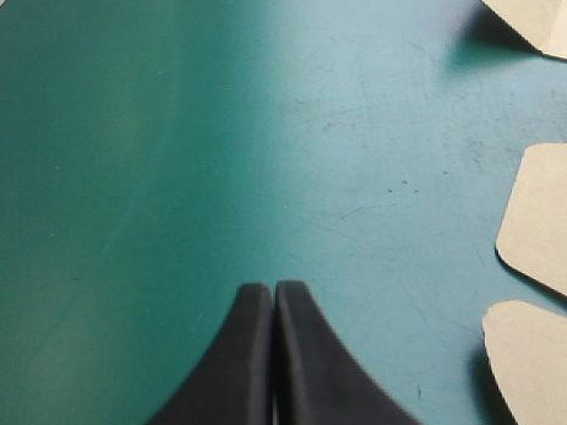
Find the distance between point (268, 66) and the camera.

504 millimeters

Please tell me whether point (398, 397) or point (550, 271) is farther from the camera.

point (550, 271)

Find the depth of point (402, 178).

402 millimeters

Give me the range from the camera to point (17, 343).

313 millimeters

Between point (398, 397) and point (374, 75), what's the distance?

283 millimeters

